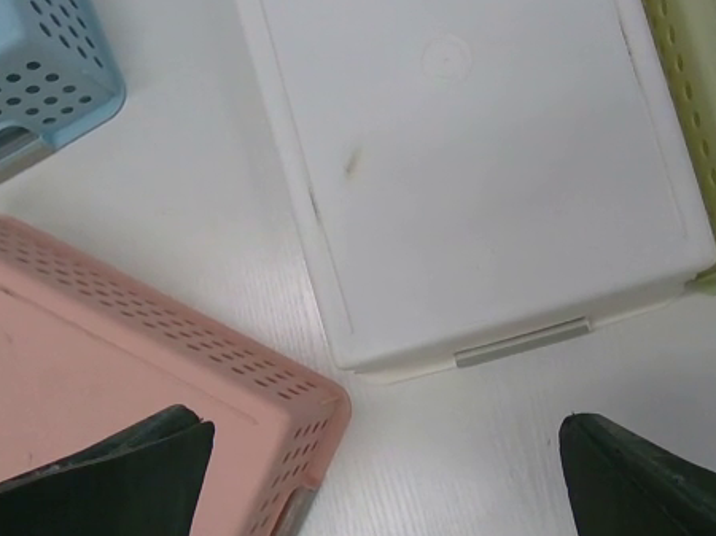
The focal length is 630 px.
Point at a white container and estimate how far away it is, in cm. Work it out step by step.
Pixel: (497, 196)
Opposite edges: (288, 182), (663, 80)
Size in the image = sqrt((663 - 288)^2 + (182 - 80)^2) = 389 px
Actual size ≈ 18.7 cm
Depth = focal length * actual size / size in the image = 630 * 18.7 / 389 = 30.3 cm
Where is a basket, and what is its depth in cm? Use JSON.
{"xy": [31, 350], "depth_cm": 33.9}
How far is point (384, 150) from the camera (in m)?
0.309
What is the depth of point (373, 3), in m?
0.310
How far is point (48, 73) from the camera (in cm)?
36.9
